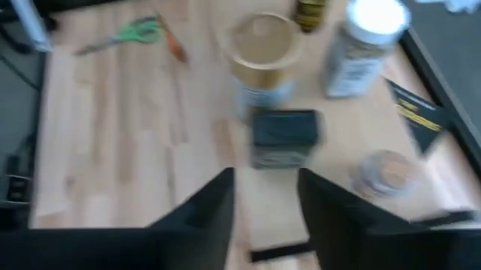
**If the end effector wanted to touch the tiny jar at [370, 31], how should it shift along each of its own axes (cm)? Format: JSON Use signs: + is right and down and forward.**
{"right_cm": 8.9, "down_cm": -6.7, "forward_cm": 11.4}

